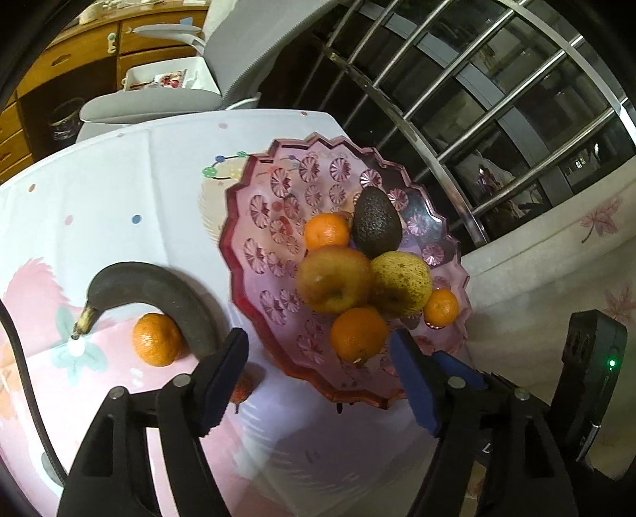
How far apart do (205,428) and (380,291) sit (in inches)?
7.47

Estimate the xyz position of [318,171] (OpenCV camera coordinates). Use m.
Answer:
(0.002, -0.109, 0.255)

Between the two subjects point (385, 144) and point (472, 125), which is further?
point (385, 144)

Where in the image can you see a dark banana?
[159,290]

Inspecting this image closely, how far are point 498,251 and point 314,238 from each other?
0.233 meters

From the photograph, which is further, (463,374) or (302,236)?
(302,236)

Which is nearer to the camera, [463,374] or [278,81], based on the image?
[463,374]

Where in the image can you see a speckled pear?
(402, 284)

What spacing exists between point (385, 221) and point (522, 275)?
189 millimetres

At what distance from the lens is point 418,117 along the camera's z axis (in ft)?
1.274

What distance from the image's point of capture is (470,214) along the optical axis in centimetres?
36.2

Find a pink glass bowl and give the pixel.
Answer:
[262,223]

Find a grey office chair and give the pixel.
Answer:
(159,100)

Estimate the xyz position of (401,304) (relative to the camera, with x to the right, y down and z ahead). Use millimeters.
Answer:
(80, 32, 219)

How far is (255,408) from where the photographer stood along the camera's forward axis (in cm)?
18.1

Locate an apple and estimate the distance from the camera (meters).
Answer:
[334,278], 0.184 meters

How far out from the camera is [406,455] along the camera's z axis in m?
0.215

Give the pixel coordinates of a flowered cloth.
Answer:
(99, 199)

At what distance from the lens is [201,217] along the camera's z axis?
224 millimetres

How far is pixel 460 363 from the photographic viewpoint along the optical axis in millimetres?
170

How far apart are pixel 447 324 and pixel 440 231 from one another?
0.405 ft

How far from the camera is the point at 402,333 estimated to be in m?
0.104

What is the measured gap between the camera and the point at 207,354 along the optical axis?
0.546ft
